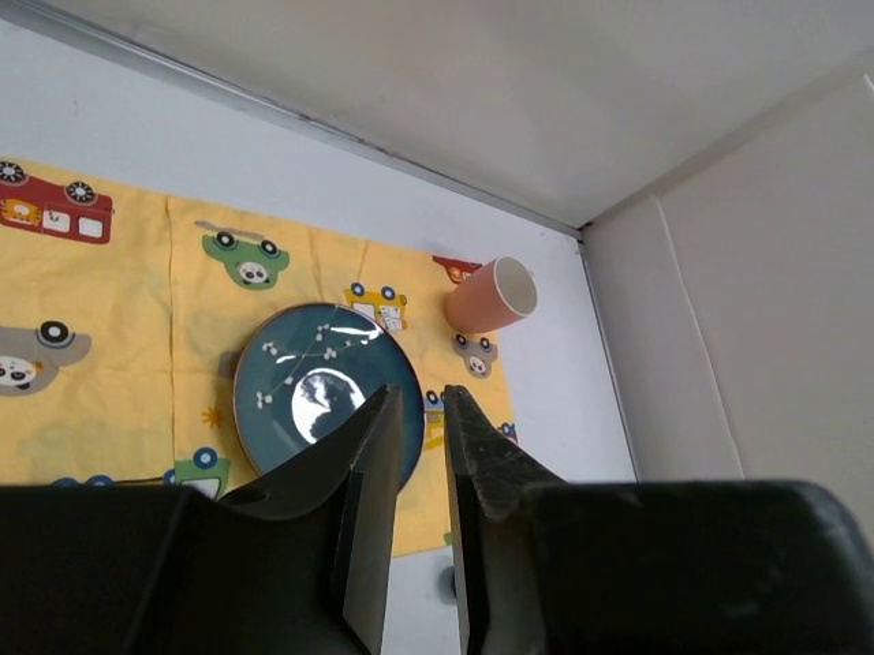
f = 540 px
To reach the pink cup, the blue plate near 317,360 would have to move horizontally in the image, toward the right.
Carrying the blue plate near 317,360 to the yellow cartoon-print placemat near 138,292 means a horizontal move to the left in the frame.
